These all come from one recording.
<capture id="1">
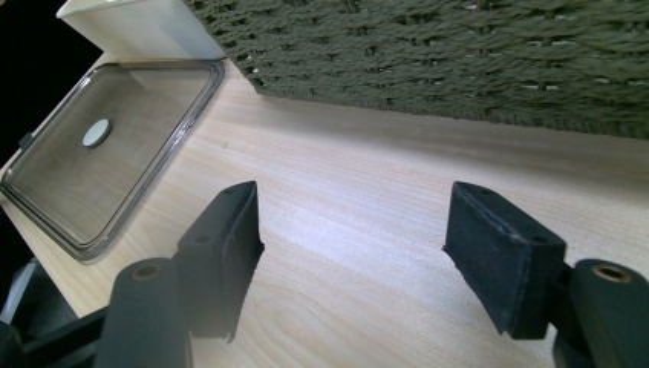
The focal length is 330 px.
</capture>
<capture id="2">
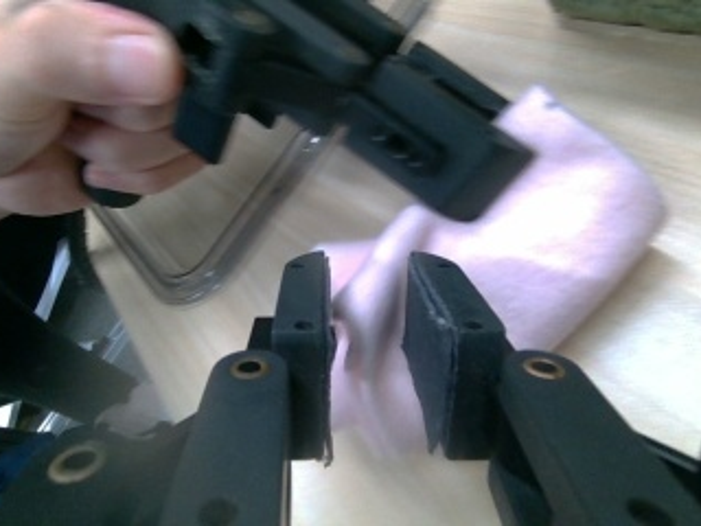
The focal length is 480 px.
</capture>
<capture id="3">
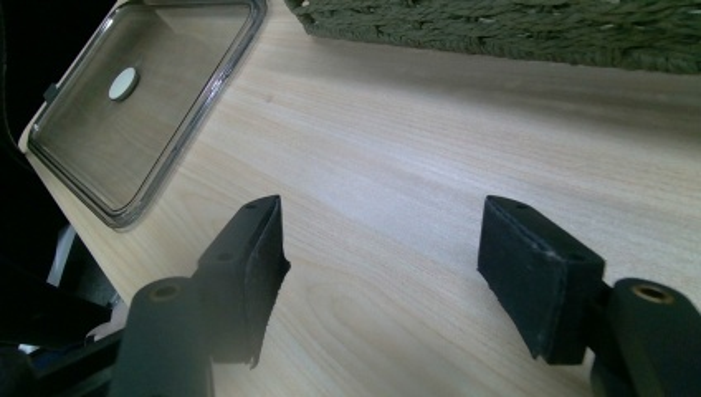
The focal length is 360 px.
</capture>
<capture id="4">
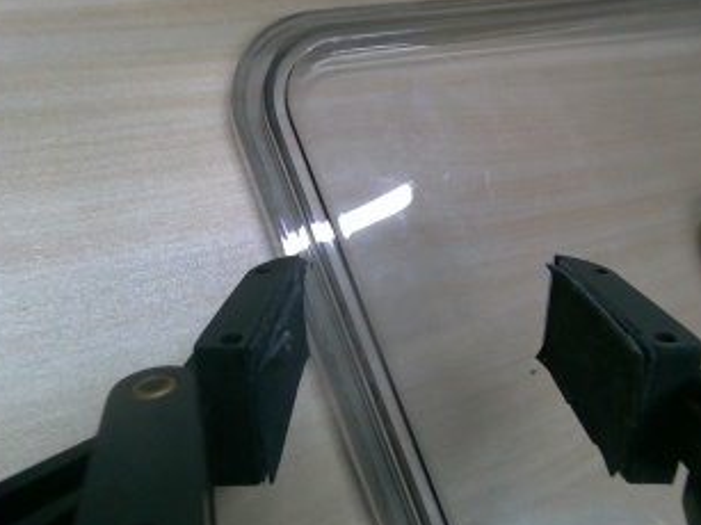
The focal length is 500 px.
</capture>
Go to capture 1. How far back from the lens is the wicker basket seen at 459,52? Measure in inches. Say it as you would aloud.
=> Five inches
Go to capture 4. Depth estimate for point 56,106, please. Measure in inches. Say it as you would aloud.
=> Four inches
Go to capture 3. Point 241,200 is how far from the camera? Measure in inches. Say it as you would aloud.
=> Eight inches
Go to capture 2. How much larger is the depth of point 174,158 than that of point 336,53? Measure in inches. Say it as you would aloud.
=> Two inches
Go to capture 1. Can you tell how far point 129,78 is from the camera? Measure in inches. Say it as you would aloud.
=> Sixteen inches
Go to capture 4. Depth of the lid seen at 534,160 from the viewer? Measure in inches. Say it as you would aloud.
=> Six inches
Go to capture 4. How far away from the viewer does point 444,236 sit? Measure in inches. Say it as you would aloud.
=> Five inches
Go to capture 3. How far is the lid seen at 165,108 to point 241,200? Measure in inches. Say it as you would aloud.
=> Five inches
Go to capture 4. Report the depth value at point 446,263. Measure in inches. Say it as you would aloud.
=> Five inches
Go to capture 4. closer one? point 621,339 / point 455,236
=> Point 621,339
